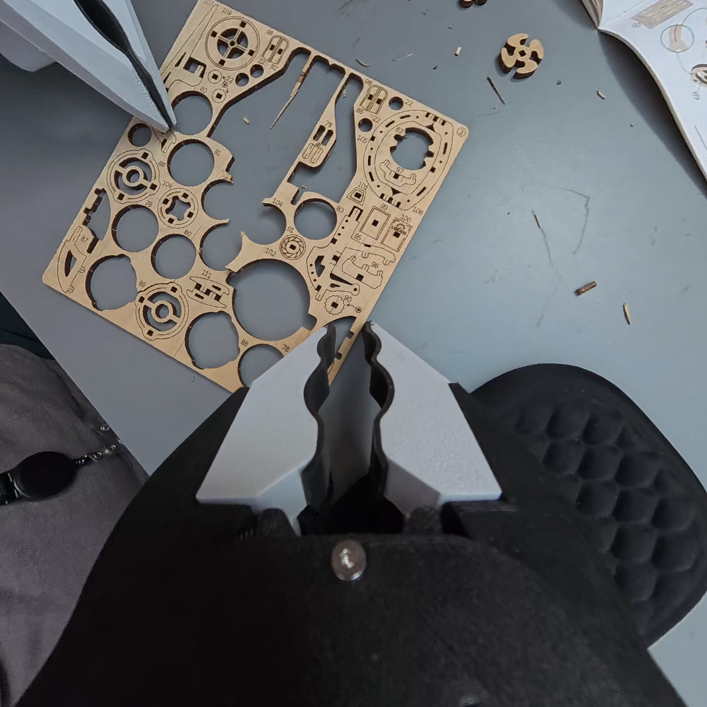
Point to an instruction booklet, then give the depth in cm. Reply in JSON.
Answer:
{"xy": [658, 57], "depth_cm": 14.7}

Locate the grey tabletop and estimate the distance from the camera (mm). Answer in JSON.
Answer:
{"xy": [535, 229], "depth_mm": 154}

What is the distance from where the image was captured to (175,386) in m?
0.159

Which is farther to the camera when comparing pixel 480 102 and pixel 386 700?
pixel 480 102

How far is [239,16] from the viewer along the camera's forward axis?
162 millimetres

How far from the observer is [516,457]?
0.072 meters

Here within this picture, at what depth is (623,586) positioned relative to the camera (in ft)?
0.415

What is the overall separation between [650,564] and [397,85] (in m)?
0.259

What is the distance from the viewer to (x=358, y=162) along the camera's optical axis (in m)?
0.155

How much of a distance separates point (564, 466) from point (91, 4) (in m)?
0.286

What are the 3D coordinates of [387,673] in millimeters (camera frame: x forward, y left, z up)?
(39, -4, -42)

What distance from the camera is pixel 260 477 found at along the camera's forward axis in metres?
0.068

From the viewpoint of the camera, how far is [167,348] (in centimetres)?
15.8

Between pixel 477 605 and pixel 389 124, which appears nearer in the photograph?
pixel 477 605

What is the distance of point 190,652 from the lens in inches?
1.61

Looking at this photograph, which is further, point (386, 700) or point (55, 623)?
point (55, 623)

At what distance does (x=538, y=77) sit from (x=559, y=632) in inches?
9.04

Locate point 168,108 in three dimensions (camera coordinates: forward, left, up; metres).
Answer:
(0.154, 0.096, 0.127)

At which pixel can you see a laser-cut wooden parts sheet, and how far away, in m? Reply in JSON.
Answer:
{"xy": [267, 183], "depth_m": 0.161}

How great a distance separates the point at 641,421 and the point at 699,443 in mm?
45
